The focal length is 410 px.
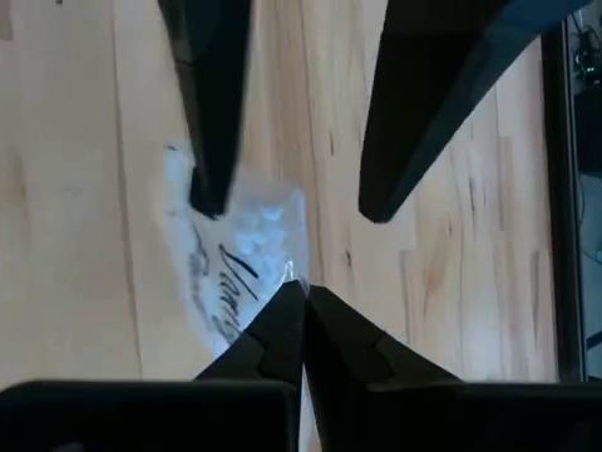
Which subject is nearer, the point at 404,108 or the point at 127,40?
the point at 404,108

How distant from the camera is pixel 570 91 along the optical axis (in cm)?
46.1

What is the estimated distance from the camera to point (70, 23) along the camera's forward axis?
0.181m

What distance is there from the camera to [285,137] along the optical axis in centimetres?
25.5

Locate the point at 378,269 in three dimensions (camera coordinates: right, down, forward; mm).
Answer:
(55, 32, 303)

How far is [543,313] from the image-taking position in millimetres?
454

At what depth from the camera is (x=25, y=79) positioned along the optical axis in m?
0.169

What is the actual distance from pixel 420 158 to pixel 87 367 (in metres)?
0.173

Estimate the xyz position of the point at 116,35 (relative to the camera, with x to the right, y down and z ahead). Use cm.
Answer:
(-9.2, -9.4, 19.3)

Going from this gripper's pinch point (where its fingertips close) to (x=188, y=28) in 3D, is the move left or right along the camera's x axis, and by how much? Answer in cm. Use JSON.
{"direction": "left", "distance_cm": 2.1}

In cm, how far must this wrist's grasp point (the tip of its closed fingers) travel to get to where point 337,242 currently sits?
17.2

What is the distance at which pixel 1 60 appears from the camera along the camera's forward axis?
16.4 centimetres

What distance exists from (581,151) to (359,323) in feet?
10.338

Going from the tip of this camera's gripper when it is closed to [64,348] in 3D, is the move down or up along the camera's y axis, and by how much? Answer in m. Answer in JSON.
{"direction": "down", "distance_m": 0.037}

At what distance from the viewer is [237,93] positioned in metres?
0.083

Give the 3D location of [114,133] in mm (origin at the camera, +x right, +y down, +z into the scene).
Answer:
(-91, -45, 192)

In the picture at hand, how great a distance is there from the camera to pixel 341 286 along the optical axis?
28.1 centimetres

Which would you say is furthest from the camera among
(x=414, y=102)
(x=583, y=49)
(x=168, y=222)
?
(x=583, y=49)

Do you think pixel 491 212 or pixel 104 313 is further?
pixel 491 212

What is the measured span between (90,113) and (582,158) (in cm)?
311.4

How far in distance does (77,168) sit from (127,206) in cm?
2.9

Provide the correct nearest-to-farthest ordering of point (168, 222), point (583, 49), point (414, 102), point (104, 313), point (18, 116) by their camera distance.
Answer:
1. point (414, 102)
2. point (18, 116)
3. point (104, 313)
4. point (168, 222)
5. point (583, 49)

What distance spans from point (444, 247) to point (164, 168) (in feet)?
0.798

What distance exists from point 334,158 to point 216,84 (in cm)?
20.3

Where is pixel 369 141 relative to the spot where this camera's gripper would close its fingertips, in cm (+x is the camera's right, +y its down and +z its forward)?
(1.9, -4.4, 1.1)

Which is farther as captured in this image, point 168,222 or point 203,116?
point 168,222

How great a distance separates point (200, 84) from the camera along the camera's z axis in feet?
0.260
